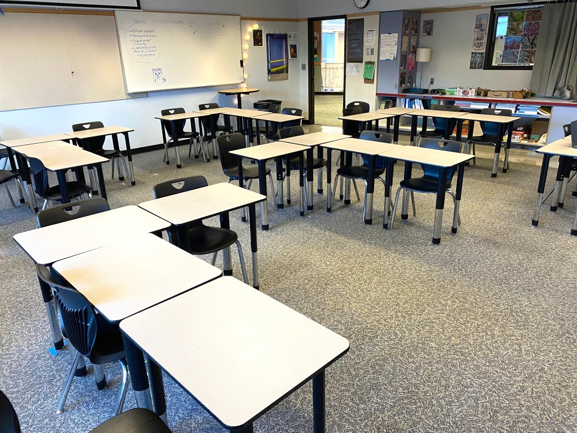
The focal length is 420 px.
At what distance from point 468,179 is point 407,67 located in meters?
3.62

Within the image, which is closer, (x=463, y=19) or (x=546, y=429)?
(x=546, y=429)

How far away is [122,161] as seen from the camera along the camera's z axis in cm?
563

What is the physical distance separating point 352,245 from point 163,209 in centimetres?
186

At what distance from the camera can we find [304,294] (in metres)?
3.11

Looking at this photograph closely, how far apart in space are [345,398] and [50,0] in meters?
6.71

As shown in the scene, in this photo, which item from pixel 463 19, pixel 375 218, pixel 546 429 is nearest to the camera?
pixel 546 429

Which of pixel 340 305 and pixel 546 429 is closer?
pixel 546 429

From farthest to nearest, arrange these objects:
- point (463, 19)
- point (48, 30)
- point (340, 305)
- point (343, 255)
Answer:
point (463, 19)
point (48, 30)
point (343, 255)
point (340, 305)

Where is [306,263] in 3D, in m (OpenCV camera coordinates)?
(0.16, 0.40, 3.55)

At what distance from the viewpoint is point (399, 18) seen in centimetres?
791

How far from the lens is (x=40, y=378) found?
2352 millimetres

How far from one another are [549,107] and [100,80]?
287 inches

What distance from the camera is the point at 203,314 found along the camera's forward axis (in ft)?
5.10

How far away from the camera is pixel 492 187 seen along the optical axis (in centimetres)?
535

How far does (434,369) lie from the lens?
2340mm

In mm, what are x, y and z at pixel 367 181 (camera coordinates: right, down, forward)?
(787, -344, 4172)

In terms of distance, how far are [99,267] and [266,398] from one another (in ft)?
3.76

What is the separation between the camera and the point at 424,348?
98.9 inches

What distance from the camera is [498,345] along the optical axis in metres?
2.52

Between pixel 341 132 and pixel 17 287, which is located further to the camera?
pixel 341 132

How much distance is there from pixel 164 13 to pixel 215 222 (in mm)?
4907

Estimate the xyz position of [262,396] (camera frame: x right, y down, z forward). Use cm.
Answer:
(-7, 50, 117)
